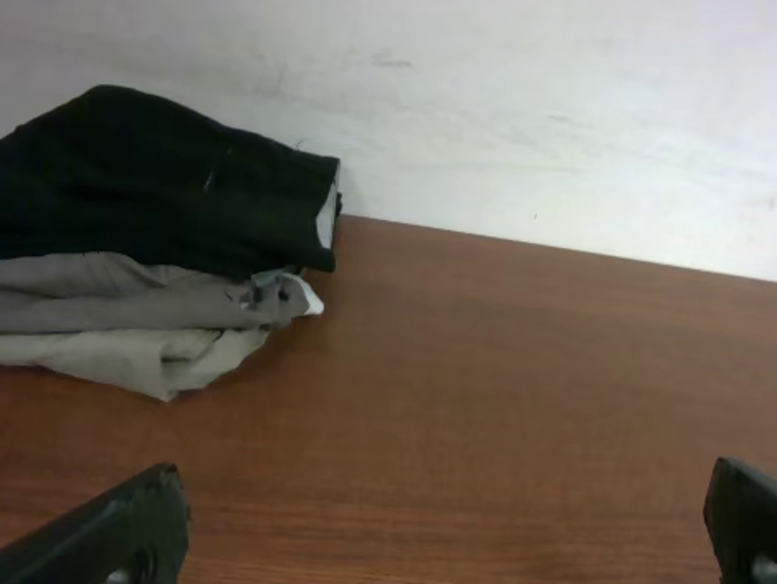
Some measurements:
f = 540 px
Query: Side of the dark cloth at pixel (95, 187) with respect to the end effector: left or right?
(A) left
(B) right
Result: A
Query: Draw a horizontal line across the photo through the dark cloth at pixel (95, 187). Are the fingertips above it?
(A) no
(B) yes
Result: A
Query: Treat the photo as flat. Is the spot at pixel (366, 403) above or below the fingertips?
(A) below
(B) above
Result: B
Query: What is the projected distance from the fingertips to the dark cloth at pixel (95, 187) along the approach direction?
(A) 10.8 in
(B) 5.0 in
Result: A
